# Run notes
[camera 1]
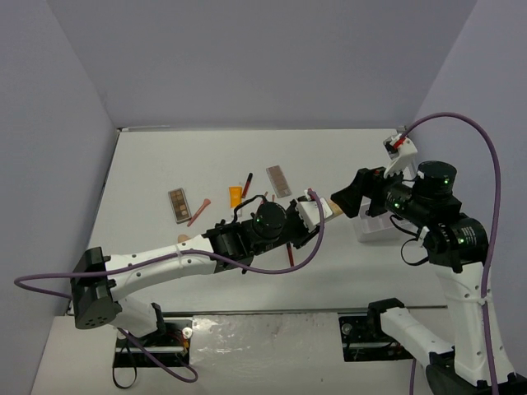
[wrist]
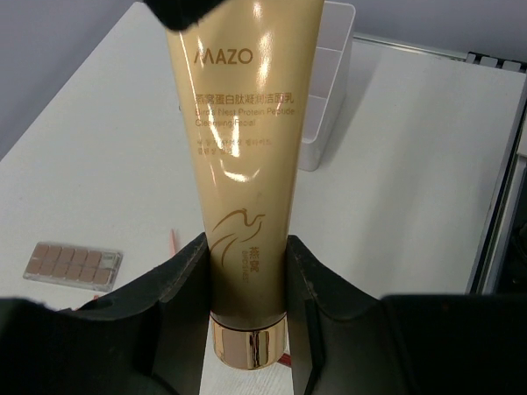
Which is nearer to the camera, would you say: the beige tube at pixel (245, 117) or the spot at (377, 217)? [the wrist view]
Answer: The beige tube at pixel (245, 117).
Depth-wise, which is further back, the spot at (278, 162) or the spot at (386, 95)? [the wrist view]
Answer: The spot at (386, 95).
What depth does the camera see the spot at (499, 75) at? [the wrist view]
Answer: 46.4 cm.
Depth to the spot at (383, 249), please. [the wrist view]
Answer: 38.8 cm.
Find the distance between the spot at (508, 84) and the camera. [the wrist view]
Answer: 45.6 cm.
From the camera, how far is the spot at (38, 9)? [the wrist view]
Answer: 56.9 cm.
